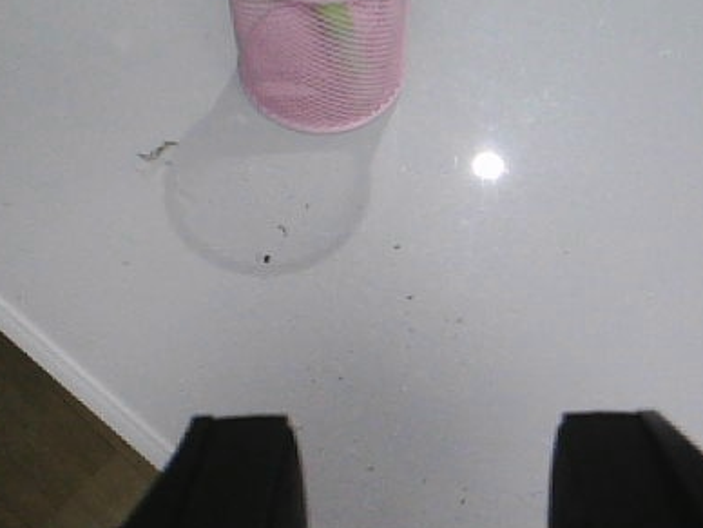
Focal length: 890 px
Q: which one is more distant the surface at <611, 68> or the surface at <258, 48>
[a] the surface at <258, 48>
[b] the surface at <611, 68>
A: [b]
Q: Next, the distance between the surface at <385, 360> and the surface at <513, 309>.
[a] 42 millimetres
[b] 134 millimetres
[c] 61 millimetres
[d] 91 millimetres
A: [c]
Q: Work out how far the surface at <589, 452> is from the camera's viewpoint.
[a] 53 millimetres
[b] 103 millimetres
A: [b]
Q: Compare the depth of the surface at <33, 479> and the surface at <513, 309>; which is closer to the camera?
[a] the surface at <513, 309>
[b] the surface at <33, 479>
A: [a]
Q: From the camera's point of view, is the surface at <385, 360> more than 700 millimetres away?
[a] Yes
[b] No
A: [b]
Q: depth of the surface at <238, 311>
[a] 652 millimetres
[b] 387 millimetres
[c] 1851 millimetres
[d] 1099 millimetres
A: [b]
